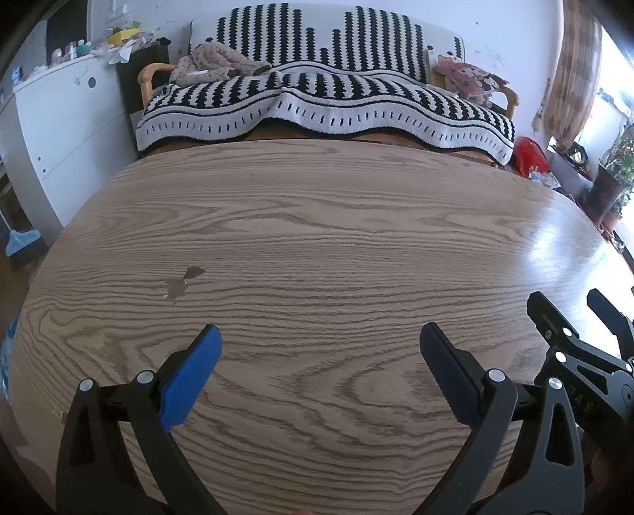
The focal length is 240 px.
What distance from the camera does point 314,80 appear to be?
0.70 metres

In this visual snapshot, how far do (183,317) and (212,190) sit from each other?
0.17 m

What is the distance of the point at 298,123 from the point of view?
2.387ft

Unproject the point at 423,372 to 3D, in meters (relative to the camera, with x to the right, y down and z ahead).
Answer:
(0.073, 0.081, 0.146)

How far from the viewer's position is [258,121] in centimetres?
72.1

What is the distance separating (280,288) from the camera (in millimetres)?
189

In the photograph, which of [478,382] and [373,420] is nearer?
[478,382]

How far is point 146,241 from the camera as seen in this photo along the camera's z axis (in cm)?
21.6

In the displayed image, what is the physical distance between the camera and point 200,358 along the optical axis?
0.08 metres

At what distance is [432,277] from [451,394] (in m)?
0.14

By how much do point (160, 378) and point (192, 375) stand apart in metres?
0.01

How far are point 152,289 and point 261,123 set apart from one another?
0.73 metres

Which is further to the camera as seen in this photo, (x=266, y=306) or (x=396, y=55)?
(x=396, y=55)

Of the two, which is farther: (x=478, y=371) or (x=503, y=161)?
(x=503, y=161)

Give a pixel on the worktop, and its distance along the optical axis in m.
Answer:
(317, 222), 0.241 m

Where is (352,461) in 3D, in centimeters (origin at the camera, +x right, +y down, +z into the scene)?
(2.0, 12.2, 10.7)

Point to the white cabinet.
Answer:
[63, 115]

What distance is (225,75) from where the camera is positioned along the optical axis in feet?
2.42

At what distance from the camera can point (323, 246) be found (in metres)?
0.22
